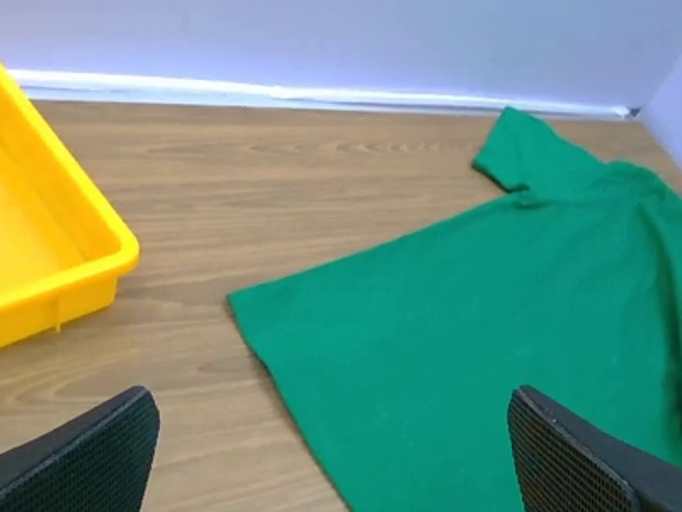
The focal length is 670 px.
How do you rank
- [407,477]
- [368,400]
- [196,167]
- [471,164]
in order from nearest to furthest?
[407,477], [368,400], [196,167], [471,164]

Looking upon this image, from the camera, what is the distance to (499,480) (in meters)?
0.478

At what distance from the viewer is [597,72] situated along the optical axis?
0.912 m

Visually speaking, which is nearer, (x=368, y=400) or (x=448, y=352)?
(x=368, y=400)

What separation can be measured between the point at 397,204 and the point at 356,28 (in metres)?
0.209

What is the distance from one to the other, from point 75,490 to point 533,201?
2.231 ft

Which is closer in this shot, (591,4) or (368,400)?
(368,400)

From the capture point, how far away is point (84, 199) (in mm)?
473

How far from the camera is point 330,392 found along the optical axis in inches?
19.31

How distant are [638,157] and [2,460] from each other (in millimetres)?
916

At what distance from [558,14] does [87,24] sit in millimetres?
530

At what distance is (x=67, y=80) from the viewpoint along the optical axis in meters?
0.662

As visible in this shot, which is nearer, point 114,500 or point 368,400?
point 114,500

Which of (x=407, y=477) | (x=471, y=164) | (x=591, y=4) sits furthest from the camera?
(x=591, y=4)

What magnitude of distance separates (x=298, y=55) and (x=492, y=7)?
9.03 inches

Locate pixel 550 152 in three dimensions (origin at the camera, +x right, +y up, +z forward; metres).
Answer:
(0.254, 0.125, 0.815)

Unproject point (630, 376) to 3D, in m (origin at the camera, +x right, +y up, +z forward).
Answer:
(0.264, -0.110, 0.590)

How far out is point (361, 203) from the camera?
2.142ft

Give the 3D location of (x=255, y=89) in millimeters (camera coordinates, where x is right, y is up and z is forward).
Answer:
(-92, 180, 746)

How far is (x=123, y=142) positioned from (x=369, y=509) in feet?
1.284

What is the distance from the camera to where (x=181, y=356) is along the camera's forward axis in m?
0.478

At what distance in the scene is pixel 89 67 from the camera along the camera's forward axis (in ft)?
2.197

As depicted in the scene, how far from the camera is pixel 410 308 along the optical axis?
0.572 m
